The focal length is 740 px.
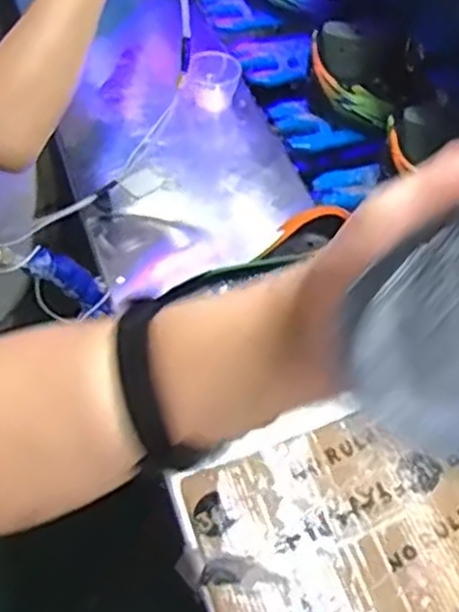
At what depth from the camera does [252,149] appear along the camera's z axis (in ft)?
2.802

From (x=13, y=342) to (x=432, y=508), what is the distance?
37.1 cm

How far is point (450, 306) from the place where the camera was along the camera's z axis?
273 millimetres

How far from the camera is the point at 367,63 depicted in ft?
2.755

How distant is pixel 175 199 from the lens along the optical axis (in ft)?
2.668

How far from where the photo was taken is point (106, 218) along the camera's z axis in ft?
2.558

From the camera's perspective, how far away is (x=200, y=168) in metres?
0.849

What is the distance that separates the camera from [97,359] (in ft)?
1.203

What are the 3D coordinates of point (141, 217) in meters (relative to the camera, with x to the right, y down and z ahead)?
(-0.092, -0.097, 0.794)

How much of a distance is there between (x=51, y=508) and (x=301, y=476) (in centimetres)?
26.5

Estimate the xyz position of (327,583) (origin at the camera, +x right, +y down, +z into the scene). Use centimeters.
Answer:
(7.3, 19.9, 56.3)

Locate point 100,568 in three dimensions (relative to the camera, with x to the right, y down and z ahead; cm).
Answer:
(-16.3, 33.8, 105.1)

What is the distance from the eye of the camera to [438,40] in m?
1.004

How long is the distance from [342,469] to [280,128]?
1.540 ft

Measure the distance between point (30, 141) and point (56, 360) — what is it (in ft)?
1.111

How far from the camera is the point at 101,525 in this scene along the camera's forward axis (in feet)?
3.430
